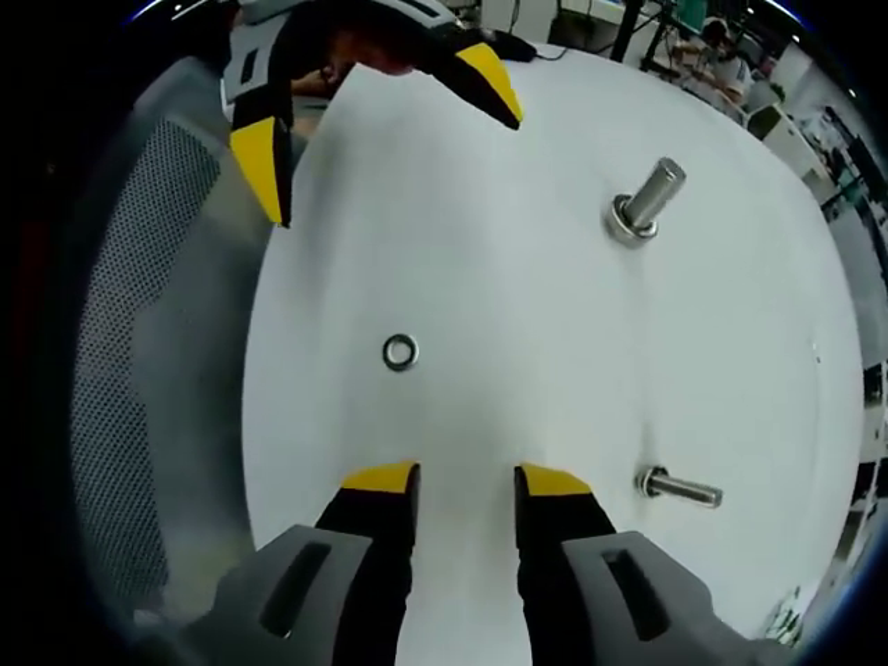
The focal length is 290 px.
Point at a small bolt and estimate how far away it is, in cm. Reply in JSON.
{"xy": [677, 487], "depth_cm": 10.1}
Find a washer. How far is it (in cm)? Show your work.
Pixel: (400, 353)
Edge pixels: (386, 365), (413, 339)
Apparent size = √((413 − 386)² + (365 − 339)²) = 37 px
Actual size ≈ 1.9 cm
Depth = focal length × actual size ÷ apparent size = 290 × 1.9 ÷ 37 = 14.9 cm
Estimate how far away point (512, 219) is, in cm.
16.8
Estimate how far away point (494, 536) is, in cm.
12.7
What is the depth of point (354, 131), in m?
0.194
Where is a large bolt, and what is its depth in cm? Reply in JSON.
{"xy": [645, 201], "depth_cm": 12.9}
